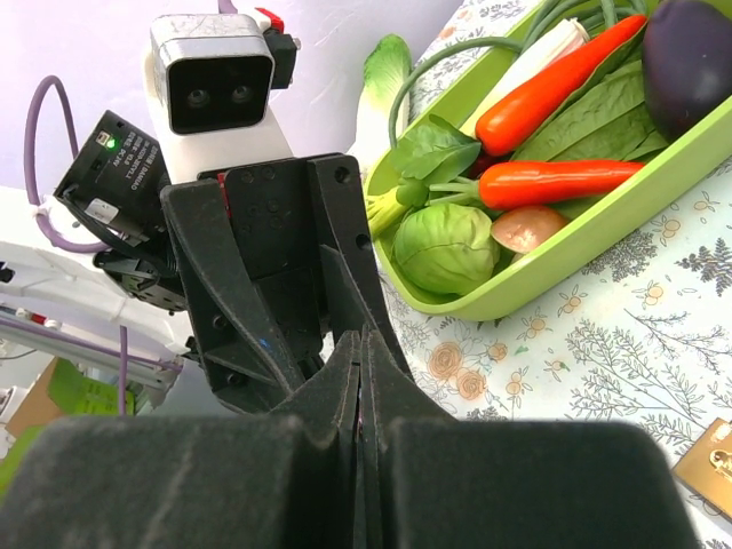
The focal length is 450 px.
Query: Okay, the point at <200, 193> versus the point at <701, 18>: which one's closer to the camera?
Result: That would be the point at <200, 193>.
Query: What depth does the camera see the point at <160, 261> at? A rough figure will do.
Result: Depth: 293 mm.
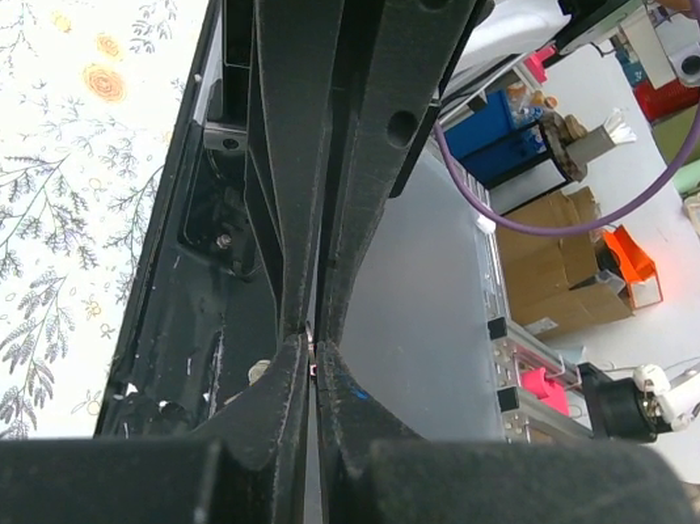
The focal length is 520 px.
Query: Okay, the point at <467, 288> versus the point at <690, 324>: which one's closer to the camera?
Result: That would be the point at <467, 288>.
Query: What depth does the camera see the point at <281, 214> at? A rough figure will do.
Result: Depth: 142 mm.
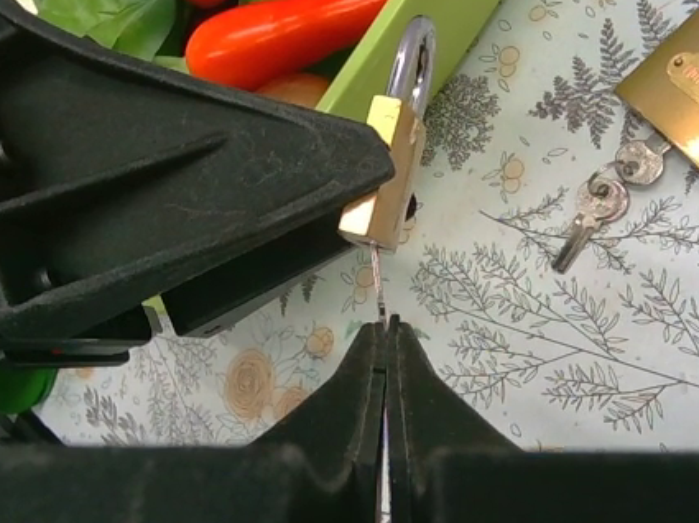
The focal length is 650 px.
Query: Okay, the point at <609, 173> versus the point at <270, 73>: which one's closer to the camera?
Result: That would be the point at <609, 173>.
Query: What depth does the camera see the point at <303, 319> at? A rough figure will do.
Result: Depth: 361 mm.
